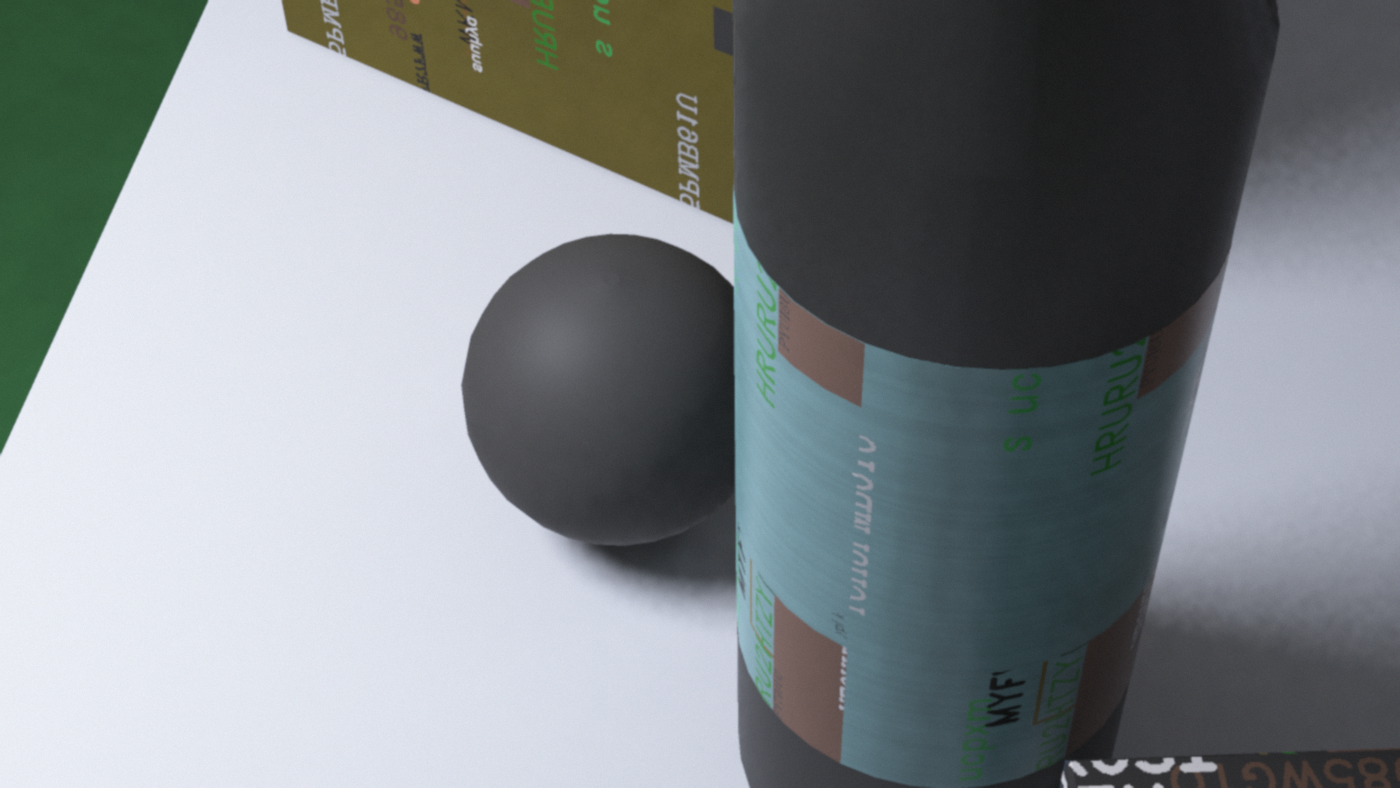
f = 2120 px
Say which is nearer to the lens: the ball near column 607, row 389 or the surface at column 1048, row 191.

the surface at column 1048, row 191

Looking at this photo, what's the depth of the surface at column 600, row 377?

approx. 422 mm

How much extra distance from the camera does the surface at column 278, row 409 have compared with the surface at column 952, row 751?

approx. 127 mm

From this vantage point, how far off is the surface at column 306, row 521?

approx. 475 mm

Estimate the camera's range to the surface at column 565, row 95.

approx. 541 mm

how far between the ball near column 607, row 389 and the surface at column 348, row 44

approx. 201 mm

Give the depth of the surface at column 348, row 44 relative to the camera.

approx. 580 mm

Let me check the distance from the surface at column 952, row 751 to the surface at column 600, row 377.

approx. 105 mm

